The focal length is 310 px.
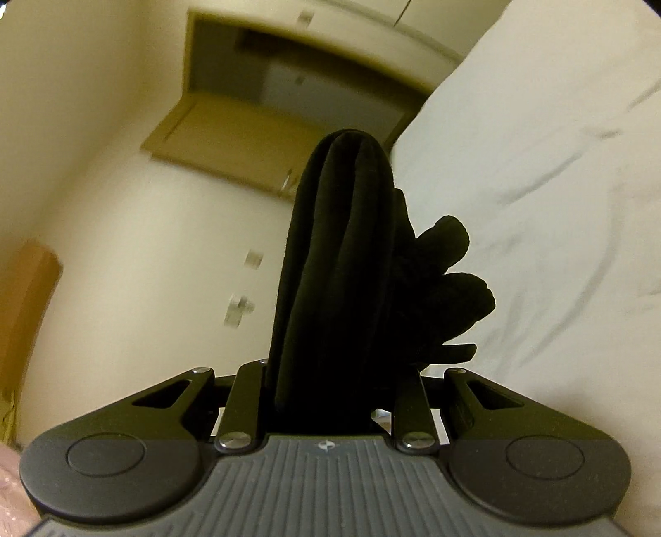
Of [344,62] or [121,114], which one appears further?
[344,62]

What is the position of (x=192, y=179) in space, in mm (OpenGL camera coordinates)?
(-959, 711, -1871)

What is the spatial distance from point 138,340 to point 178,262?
51.5cm

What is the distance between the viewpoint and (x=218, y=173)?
1897mm

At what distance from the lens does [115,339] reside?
1397 millimetres

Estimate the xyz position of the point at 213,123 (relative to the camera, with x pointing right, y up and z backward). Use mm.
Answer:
(-920, 1230, -2021)

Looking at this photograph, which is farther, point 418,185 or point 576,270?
point 418,185

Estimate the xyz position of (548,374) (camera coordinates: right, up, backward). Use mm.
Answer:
(327, -138, -376)

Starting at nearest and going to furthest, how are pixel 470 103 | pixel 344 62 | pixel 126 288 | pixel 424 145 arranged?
pixel 470 103 → pixel 424 145 → pixel 126 288 → pixel 344 62

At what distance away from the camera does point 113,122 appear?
1.828 m

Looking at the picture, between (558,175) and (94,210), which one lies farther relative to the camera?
(94,210)

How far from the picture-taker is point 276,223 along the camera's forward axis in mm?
1986

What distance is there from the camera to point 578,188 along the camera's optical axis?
399mm

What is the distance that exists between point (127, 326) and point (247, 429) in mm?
1803

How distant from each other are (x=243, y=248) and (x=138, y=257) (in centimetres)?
66.6

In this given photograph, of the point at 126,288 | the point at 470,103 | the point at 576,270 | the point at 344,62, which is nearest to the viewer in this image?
the point at 576,270

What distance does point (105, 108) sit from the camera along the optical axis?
1673 millimetres

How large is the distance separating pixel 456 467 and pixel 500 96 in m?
0.944

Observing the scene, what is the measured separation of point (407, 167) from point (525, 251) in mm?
772

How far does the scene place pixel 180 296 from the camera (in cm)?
161.0

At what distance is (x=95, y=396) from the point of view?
1.252 metres

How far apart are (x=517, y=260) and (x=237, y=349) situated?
1.478m

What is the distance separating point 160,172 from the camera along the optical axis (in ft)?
5.939
